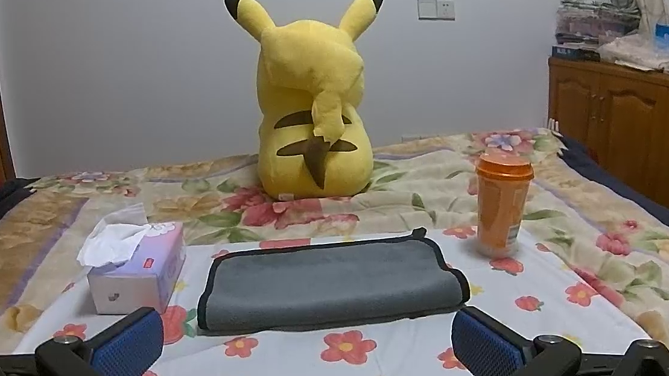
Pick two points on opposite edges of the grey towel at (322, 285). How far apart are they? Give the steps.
True size ≈ 29.6 cm
Edges: (198, 301), (455, 269)
Apparent size = √((455 − 198)² + (301 − 269)²) = 259 px
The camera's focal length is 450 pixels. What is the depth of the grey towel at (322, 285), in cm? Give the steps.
Depth = focal length × true size ÷ apparent size = 450 × 29.6 ÷ 259 = 51.4 cm
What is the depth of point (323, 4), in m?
1.700
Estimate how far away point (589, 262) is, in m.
0.575
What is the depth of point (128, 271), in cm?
47.7
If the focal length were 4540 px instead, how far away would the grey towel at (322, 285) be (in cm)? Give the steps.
Depth = focal length × true size ÷ apparent size = 4540 × 29.6 ÷ 259 = 518.9 cm
